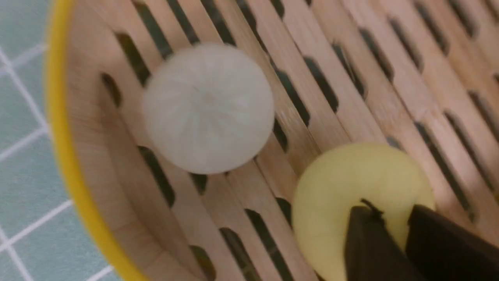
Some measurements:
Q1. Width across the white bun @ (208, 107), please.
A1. Approximately 50 mm

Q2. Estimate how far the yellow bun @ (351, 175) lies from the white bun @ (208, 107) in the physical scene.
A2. Approximately 56 mm

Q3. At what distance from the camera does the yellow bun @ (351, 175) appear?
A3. Approximately 124 mm

